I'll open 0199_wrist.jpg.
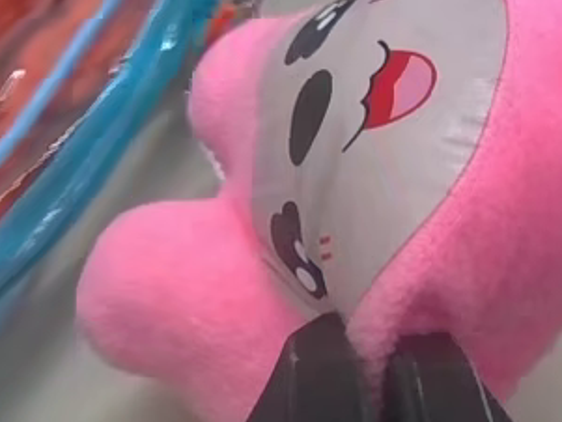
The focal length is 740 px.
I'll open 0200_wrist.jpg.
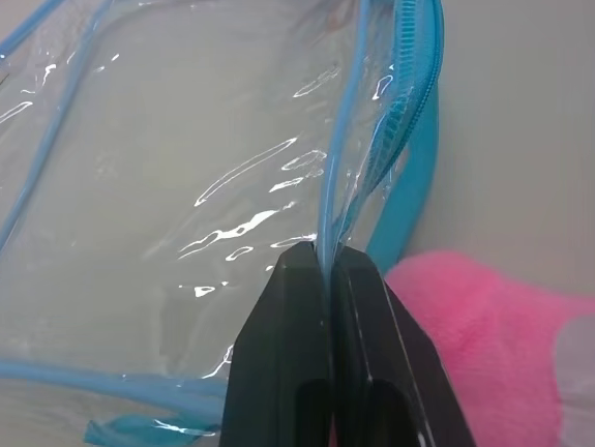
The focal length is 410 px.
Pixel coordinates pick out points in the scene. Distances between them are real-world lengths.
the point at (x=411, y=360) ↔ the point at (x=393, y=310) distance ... 0.4 in
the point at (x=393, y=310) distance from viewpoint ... 2.7 in
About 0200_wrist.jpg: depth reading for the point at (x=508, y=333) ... 3.7 in
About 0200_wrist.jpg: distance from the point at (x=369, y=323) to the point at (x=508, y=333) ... 1.9 in
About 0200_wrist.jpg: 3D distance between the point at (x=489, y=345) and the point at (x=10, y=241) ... 7.5 in
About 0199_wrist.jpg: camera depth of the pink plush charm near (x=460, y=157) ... 3.3 in
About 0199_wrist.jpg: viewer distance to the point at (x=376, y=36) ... 4.2 in
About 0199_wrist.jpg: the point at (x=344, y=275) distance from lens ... 3.5 in
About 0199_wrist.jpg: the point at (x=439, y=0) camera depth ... 4.0 in
